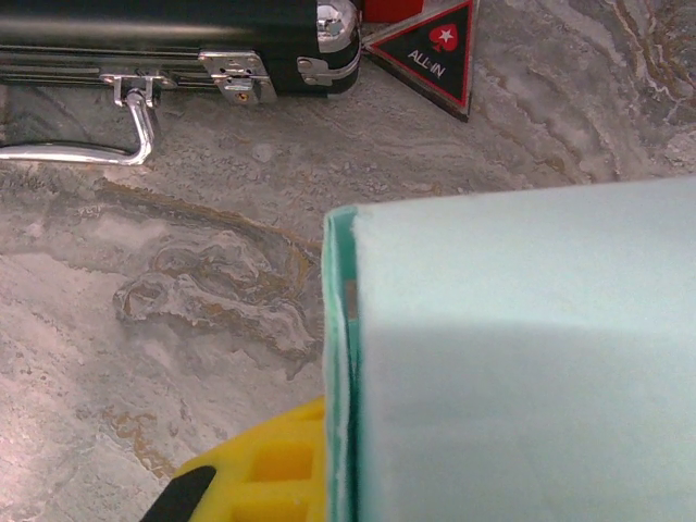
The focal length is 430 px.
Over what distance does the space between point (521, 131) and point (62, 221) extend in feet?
0.80

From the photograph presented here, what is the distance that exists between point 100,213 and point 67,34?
8.7 cm

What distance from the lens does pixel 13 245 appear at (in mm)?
223

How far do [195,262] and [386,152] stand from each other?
114mm

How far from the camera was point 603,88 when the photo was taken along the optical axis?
0.22 m

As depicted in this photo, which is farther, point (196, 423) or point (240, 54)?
point (196, 423)

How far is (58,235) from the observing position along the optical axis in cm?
22.3

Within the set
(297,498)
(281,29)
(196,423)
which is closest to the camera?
(297,498)

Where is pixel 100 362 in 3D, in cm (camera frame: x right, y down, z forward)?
(-12.9, 5.1, 21.5)

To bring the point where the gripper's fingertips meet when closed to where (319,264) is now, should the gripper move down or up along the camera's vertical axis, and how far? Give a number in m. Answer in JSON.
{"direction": "up", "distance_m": 0.033}

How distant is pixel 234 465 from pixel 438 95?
0.656ft

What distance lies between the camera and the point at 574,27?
0.734 ft

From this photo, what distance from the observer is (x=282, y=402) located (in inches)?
8.26

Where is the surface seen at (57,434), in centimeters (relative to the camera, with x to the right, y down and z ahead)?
(-14.9, 8.7, 21.2)

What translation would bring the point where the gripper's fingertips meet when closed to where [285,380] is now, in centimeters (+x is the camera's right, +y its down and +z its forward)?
(-3.5, 2.4, 11.8)

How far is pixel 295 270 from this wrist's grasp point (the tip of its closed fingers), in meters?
0.13

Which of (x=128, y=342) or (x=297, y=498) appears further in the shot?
(x=128, y=342)

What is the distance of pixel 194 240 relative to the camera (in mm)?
220

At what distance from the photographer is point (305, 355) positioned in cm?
21.2

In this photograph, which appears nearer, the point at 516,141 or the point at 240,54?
the point at 240,54

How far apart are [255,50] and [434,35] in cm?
9.7

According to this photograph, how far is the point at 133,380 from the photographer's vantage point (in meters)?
0.21

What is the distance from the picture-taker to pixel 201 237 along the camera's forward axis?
22.0 cm

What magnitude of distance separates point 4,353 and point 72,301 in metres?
0.04

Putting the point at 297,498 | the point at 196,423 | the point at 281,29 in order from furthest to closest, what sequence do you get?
the point at 196,423 → the point at 281,29 → the point at 297,498

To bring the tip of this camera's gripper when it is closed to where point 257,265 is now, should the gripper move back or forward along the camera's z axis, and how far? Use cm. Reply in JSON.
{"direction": "forward", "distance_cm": 12.4}

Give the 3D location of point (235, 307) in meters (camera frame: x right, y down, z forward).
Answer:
(-0.060, 0.023, 0.216)
